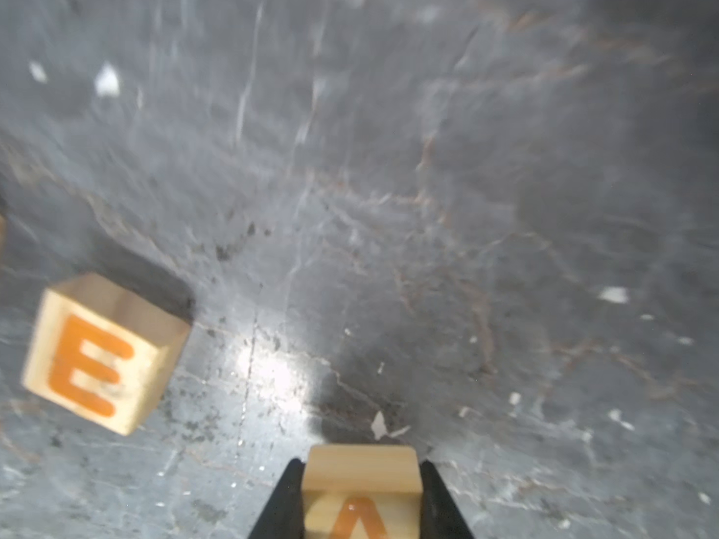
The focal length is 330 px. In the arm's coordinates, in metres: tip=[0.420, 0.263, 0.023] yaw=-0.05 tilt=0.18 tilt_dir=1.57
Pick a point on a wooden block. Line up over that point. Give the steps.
Wooden block: pixel (362, 486)
Where the gripper would land: (369, 475)
Error right in the picture ≈ -0.001 m
Error up in the picture ≈ 0.009 m, after correcting for the viewing angle (in raw pixels, the point is below the landing spot)
Picture right, in the arm's axes = (cos(yaw), sin(yaw)) = (cos(-0.05), sin(-0.05)) = (0.999, -0.050)
Picture up, in the arm's axes = (-sin(yaw), cos(yaw)) = (0.050, 0.999)
Move = error right × picture right + error up × picture up = -0.001 × (0.999, -0.050) + 0.009 × (0.050, 0.999) = (-0.001, 0.009) m
New position = tip + move = (0.420, 0.263) + (-0.001, 0.009) = (0.419, 0.272) m
Distance to move = √((-0.001)² + 0.009²) = 0.009 m
Lined up to begin with (within 0.02 m)? 0.009 < 0.02, so yes
